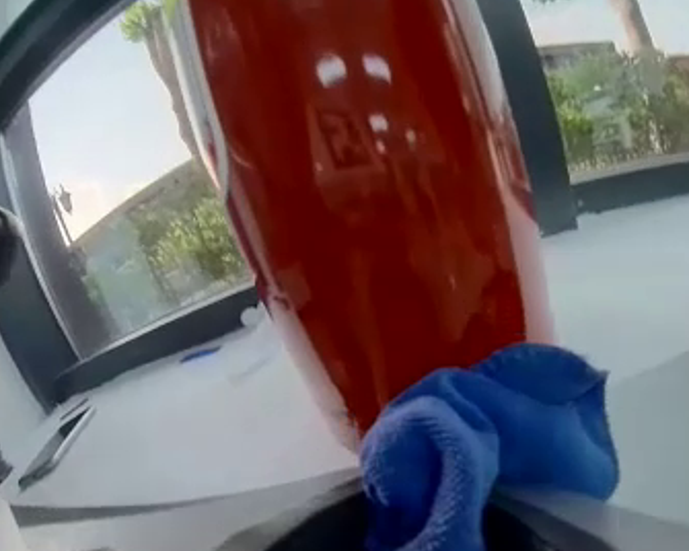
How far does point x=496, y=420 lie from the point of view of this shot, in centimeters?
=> Roughly 7.9 centimeters from the viewpoint.
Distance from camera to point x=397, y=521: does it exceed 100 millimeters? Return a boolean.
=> false
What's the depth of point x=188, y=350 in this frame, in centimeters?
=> It's roughly 44.7 centimeters from the lens.
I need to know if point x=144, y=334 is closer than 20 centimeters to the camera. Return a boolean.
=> false
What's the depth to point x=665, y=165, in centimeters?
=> It's about 28.8 centimeters away.
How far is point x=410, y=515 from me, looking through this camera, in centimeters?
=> That's 6.5 centimeters.
